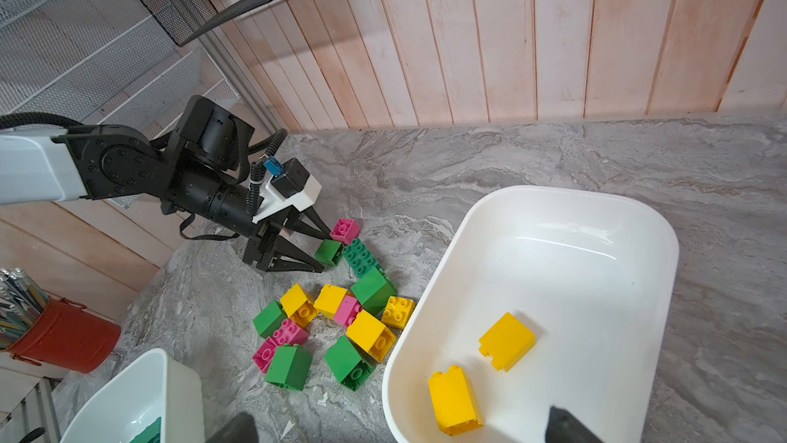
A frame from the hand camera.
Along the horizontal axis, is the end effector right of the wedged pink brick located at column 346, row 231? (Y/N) Y
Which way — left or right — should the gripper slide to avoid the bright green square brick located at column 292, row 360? right
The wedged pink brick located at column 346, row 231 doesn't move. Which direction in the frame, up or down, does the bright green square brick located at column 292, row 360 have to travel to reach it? up
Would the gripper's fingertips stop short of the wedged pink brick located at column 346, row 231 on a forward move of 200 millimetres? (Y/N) Y
